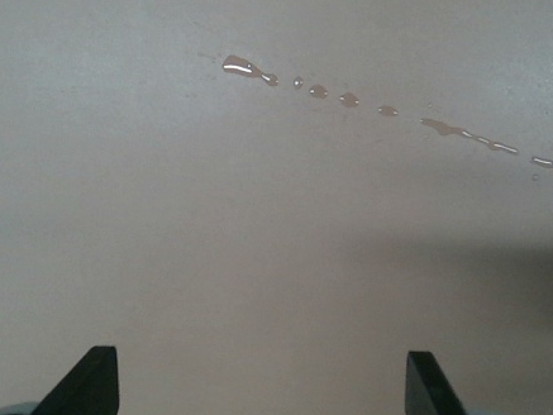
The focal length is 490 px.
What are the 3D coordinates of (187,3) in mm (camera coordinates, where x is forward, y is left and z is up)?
(556, 101, 234)

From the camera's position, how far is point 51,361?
653 mm

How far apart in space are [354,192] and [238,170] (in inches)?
5.58

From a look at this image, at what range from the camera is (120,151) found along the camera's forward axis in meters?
0.594

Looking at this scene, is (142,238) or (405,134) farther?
(142,238)

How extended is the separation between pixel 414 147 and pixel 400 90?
2.69 inches

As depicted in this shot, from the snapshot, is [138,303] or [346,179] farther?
[138,303]

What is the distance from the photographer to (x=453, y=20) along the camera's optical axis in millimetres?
539

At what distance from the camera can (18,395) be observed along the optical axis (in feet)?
2.184

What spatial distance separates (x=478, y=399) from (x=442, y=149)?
32.4cm

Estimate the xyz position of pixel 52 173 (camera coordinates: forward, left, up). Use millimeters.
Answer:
(606, 273, 41)

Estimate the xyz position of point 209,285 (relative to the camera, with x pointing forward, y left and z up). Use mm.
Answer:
(619, 83, -96)

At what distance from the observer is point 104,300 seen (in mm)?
632

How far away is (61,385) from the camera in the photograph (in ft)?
0.419

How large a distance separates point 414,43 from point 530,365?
0.423 m

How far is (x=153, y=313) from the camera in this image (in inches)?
24.84

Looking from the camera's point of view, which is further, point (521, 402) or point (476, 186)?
point (521, 402)

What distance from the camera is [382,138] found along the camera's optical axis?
0.570 meters

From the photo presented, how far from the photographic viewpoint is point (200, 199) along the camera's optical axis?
59.9 centimetres

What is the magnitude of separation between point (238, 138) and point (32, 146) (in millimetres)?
252

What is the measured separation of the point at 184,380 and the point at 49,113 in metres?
0.373

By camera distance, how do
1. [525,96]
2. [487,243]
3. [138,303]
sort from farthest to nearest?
[138,303]
[487,243]
[525,96]

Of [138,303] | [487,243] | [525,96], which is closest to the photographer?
[525,96]
